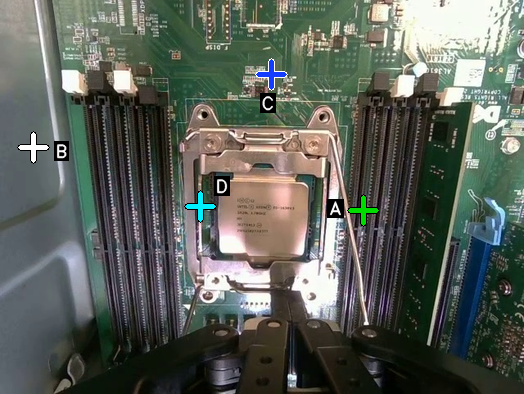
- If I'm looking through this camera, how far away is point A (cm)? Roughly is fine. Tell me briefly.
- It's roughly 16 cm from the lens.
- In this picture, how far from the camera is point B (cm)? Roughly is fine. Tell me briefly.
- Depth: 13 cm.
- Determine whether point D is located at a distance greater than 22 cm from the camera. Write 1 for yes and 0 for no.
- 0
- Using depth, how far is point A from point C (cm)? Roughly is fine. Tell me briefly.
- I get 8 cm.
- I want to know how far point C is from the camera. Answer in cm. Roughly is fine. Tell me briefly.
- 15 cm from the camera.
